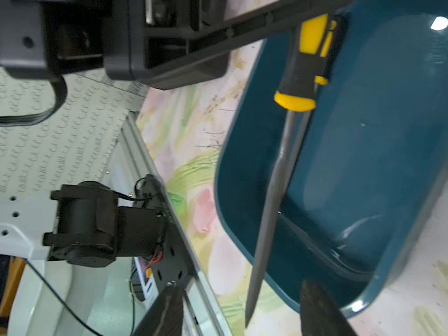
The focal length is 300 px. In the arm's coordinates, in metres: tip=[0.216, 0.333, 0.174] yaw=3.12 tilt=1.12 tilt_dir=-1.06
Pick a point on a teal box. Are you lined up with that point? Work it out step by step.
Teal box: at (417, 108)
Where the gripper would land if it went straight down: (374, 290)
Offset right in the picture ≈ 0.026 m
Offset up in the picture ≈ 0.112 m
Picture right, in the arm's axes = (cos(yaw), sin(yaw)) = (cos(3.12), sin(3.12)) = (-1.000, 0.022)
Picture up, in the arm's axes = (-sin(yaw), cos(yaw)) = (-0.022, -1.000)
Move = offset right · picture right + offset up · picture up = 0.026 · (-1.000, 0.022) + 0.112 · (-0.022, -1.000) = (-0.028, -0.111) m
New position = tip + move = (0.216, 0.333) + (-0.028, -0.111) = (0.188, 0.222) m
Distance to move = √((-0.028)² + (-0.111)²) = 0.114 m
Lined up (within 0.02 m)? 0.114 ≥ 0.02, so no
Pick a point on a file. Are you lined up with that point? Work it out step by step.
File: at (295, 71)
Where the gripper would land if it went straight down: (374, 290)
Offset right in the picture ≈ 0.019 m, ignoring height (the point only appears left of the landing spot because of the viewpoint)
Offset up in the picture ≈ 0.077 m
Picture right, in the arm's axes = (cos(yaw), sin(yaw)) = (cos(3.12), sin(3.12)) = (-1.000, 0.022)
Picture up, in the arm's axes = (-sin(yaw), cos(yaw)) = (-0.022, -1.000)
Move = offset right · picture right + offset up · picture up = 0.019 · (-1.000, 0.022) + 0.077 · (-0.022, -1.000) = (-0.021, -0.077) m
New position = tip + move = (0.216, 0.333) + (-0.021, -0.077) = (0.195, 0.256) m
Distance to move = √((-0.021)² + (-0.077)²) = 0.080 m
Lined up (within 0.02 m)? 0.080 ≥ 0.02, so no
